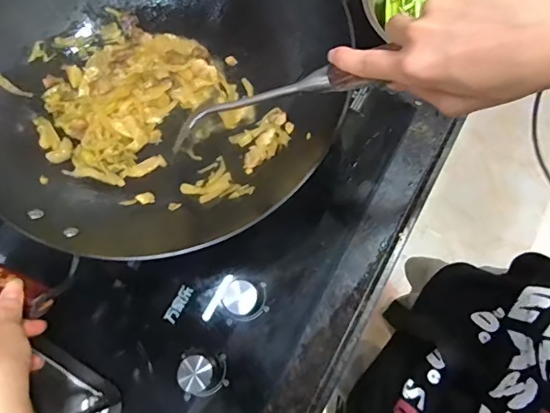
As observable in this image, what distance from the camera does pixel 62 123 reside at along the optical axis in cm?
52.9

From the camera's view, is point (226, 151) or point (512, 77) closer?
point (512, 77)

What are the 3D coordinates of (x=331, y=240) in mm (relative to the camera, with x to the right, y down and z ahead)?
(73, 41, 563)

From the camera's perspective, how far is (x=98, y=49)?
1.847 ft

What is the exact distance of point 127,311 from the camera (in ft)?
1.87

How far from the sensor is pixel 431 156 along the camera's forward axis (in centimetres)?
58.9

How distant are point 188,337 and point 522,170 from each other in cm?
122.7

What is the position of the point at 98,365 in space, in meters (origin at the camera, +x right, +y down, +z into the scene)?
(-0.200, 0.180, 0.555)

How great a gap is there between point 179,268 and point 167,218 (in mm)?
106

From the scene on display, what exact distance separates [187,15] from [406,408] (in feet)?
1.70

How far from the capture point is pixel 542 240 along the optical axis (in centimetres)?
125.4

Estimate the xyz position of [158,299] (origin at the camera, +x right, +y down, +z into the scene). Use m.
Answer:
(-0.140, 0.111, 0.576)

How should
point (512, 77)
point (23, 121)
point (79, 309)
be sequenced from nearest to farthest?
point (512, 77), point (23, 121), point (79, 309)

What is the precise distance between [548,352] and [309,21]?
1.296 feet

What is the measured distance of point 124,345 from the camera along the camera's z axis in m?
0.56

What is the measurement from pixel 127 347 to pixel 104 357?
27 mm

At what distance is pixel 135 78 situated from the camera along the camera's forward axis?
55.1cm

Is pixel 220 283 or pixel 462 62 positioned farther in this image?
pixel 220 283

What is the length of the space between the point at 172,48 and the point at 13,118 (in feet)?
0.65

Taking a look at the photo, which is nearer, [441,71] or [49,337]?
[441,71]

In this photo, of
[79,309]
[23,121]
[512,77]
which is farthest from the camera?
[79,309]

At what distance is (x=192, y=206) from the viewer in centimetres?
50.1

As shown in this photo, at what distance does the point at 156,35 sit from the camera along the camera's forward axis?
0.57 metres
